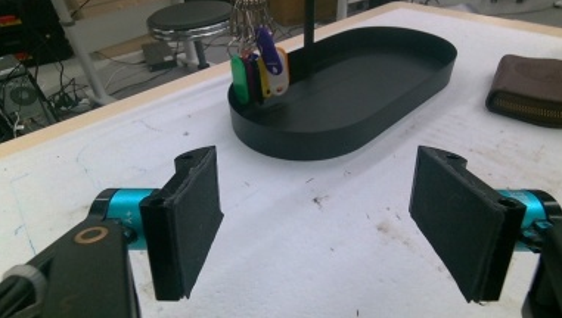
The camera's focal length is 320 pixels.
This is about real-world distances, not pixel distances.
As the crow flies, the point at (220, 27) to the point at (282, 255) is 100.1 centimeters.
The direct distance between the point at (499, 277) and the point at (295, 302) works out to 12.6 centimeters.
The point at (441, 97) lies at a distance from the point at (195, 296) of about 31.3 centimeters.
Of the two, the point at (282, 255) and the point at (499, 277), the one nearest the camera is the point at (499, 277).
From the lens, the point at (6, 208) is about 25.3 centimeters away.
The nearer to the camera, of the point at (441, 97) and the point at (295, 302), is the point at (295, 302).
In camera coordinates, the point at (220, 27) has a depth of 105.3 centimeters.
